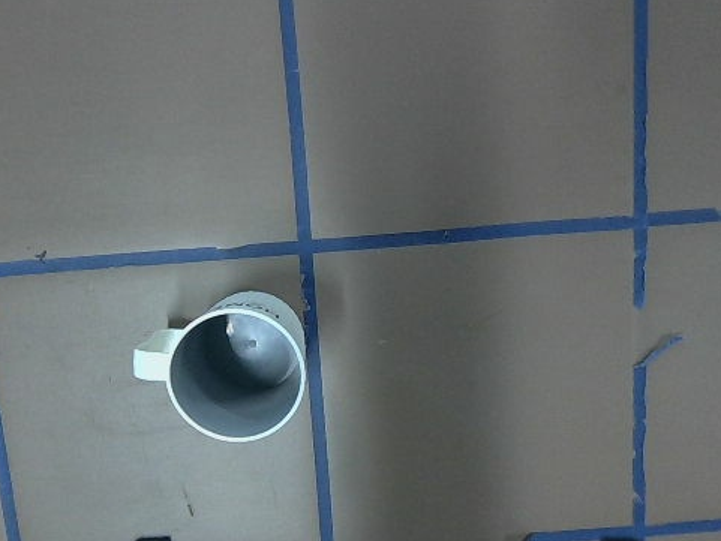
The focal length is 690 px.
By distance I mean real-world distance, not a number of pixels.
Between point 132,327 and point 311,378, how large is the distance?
136 mm

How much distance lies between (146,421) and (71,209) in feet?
0.539

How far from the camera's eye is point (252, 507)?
1.702 ft

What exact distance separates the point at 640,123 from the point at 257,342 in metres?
0.311

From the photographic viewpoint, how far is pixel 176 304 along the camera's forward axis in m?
0.498

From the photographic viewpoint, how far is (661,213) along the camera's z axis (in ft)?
1.666

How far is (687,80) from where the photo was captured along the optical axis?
498 millimetres

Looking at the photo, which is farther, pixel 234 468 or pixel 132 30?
pixel 234 468

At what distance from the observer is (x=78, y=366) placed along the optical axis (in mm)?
500

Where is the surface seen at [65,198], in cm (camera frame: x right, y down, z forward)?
(-20.9, -5.1, 48.5)

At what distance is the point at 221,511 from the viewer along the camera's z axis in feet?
1.699

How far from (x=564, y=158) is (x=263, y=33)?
0.226m

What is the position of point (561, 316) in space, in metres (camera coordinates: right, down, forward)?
(0.146, 0.034, 0.513)

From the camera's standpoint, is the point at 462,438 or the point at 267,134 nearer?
the point at 267,134

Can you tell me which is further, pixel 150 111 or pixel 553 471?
pixel 553 471

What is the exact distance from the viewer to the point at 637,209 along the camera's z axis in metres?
0.507

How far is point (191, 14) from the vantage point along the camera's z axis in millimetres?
475

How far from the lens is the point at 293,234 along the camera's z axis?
19.54 inches

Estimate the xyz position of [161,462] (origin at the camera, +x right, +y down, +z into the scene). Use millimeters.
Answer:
(-150, 145, 511)

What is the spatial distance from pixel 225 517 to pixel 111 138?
29.2cm

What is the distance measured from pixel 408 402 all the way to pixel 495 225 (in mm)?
144
